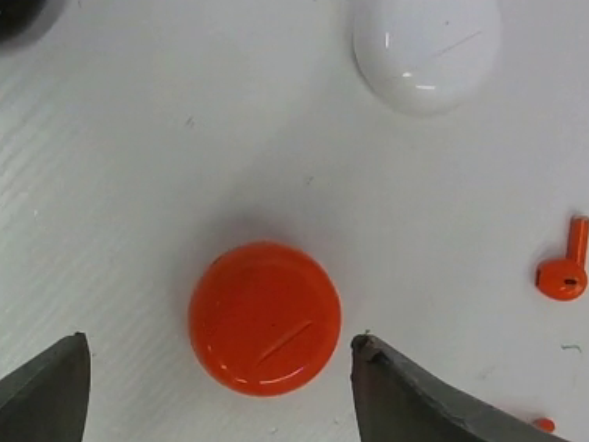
Operator: The spot at 322,72 — depth in mm?
Robot: around 207 millimetres
Operator: I'd like to know the distance between the spot at 444,342 and the spot at 410,74. Answer in mm.
Robot: around 95 millimetres
Operator: How far into the scene is the spot at 506,235, counting from the camera in mm?
Robot: around 230 millimetres
